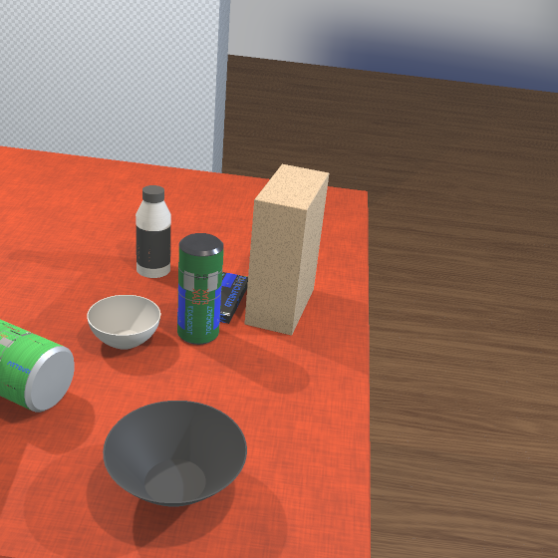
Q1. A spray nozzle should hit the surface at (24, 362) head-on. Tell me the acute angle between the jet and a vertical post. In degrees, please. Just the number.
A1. 34

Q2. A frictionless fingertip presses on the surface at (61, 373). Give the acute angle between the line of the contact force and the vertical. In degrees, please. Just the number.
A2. 90

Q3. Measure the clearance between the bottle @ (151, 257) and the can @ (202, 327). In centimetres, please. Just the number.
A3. 12.0

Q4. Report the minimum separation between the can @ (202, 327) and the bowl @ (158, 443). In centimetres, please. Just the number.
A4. 16.1

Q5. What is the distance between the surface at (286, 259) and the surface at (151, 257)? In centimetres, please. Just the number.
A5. 22.6

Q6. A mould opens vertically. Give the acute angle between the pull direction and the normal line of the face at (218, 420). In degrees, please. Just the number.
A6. 55

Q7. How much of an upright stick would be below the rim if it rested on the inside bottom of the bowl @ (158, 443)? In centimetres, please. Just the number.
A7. 4.5

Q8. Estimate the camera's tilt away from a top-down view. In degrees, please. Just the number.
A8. 59

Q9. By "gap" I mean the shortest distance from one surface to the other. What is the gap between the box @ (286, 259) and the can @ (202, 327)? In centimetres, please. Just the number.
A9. 3.8

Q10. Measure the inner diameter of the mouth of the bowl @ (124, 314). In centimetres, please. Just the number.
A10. 8.5

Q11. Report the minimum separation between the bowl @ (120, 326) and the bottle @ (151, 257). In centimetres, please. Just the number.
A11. 10.8

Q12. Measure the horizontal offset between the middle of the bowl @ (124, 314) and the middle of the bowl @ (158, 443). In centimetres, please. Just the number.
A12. 24.7

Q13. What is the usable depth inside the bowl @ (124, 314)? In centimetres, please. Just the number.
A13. 3.7

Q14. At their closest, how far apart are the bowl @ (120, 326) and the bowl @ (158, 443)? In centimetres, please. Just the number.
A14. 13.7

